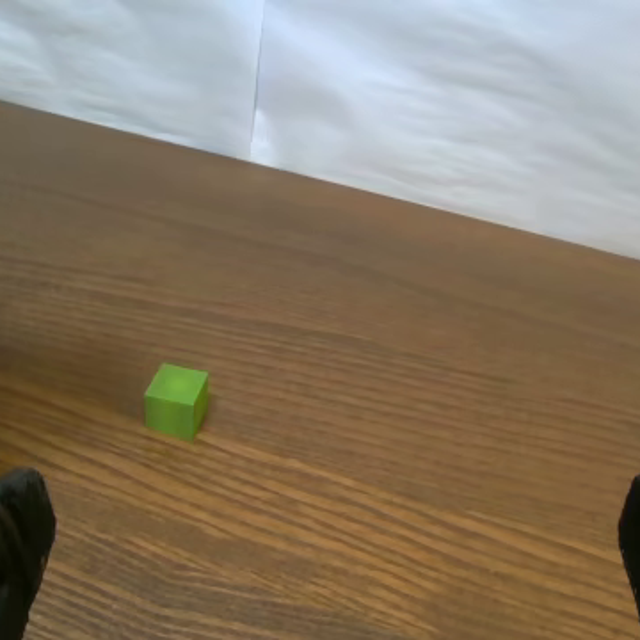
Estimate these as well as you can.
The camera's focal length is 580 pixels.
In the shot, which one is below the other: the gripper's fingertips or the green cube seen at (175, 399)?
The gripper's fingertips.
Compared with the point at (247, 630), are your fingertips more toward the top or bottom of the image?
Top.
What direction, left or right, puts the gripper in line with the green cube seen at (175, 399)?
Left.
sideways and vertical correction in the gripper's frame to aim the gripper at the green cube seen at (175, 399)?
Left 3.4 inches, then down 4.1 inches.
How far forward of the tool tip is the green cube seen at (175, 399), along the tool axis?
Around 6.9 inches.
